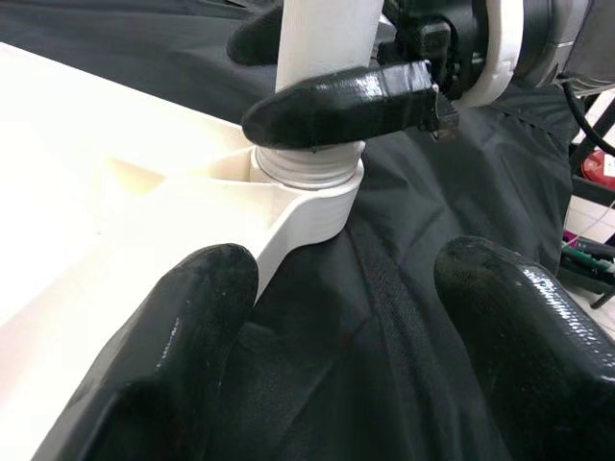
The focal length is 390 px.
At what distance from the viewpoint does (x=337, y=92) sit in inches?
5.31

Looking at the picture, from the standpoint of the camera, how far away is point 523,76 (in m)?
0.174

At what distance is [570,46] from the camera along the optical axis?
16.4cm

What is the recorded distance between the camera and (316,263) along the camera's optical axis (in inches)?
7.51

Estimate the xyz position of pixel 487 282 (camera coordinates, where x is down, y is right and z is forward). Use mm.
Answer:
(10, 34, 76)

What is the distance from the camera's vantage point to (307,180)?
17.2 centimetres

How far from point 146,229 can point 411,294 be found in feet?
0.402

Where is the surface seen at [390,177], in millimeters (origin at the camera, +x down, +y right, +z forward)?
(-35, 51, 258)

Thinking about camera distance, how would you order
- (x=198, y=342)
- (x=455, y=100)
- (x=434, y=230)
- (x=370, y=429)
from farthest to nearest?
(x=434, y=230) → (x=455, y=100) → (x=370, y=429) → (x=198, y=342)

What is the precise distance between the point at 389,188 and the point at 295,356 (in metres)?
0.135

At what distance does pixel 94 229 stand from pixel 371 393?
0.137m

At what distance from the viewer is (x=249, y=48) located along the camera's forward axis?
7.80 inches

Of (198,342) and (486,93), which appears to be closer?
(198,342)

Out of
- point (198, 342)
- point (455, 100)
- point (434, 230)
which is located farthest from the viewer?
point (434, 230)

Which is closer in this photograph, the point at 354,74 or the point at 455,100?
the point at 354,74

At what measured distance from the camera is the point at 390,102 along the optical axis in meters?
0.141

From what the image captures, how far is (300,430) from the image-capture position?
134mm

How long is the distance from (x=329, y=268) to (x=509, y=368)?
4.91 inches

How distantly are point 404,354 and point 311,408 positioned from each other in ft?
0.150

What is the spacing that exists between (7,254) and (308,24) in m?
0.149

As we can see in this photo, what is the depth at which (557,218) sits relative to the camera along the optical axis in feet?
0.858

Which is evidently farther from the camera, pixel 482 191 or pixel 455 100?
pixel 482 191

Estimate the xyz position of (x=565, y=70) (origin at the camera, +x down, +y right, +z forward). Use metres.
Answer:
(-0.072, 0.114, 0.174)
